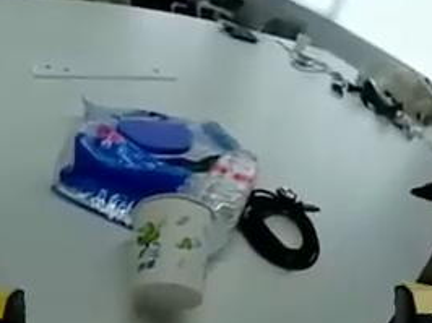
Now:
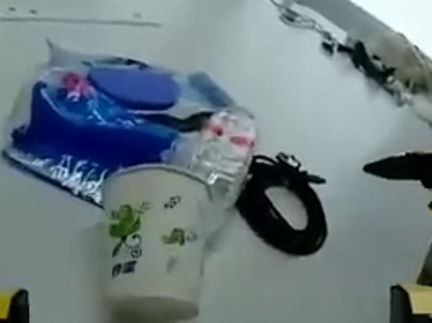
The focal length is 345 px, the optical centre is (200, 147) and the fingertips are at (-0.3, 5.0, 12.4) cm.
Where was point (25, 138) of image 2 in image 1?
[70, 176]
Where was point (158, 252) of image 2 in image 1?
[172, 254]
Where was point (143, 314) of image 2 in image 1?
[159, 300]
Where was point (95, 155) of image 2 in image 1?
[125, 189]
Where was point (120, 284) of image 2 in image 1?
[143, 276]
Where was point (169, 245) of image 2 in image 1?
[180, 250]
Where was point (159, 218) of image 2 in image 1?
[173, 231]
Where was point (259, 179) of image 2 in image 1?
[259, 210]
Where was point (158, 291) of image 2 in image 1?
[171, 279]
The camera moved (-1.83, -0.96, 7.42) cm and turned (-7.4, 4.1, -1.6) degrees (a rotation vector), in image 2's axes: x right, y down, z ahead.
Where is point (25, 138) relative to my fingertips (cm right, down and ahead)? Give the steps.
Match in image 1: (70, 176)
Lens distortion: too large to triangulate
Estimated depth ≈ 25.1 cm
Right of the camera ≈ -14.0 cm
Down from the camera ≈ -0.7 cm
Offset = (right, down, depth) − fingertips = (-14.0, -0.7, 25.1) − (-0.3, 5.0, 12.4) = (-13.7, -5.7, 12.7) cm
Between the fingers? no
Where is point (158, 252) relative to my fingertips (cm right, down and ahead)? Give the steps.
Match in image 1: (172, 254)
Lens distortion: small
Without the rotation = (172, 254) rotated by (7.4, -4.1, 1.6) degrees = (146, 206)
Shift in y = 206 − 252 = -46 px
Pixels from centre = 206 − 147 = 59 px
Depth = (focal length × move down − pixels from centre × move ahead) ÷ shift = (345 × (-0.96) − 59 × 7.42) ÷ (-46) = (-331.2 − 437.78) ÷ (-46) = -768.98 ÷ (-46) = 16.7 cm
Right of the camera ≈ -2.1 cm
Down from the camera ≈ 5.3 cm
Offset = (right, down, depth) − fingertips = (-2.1, 5.3, 16.7) − (-0.3, 5.0, 12.4) = (-1.8, 0.3, 4.3) cm
Between the fingers? no
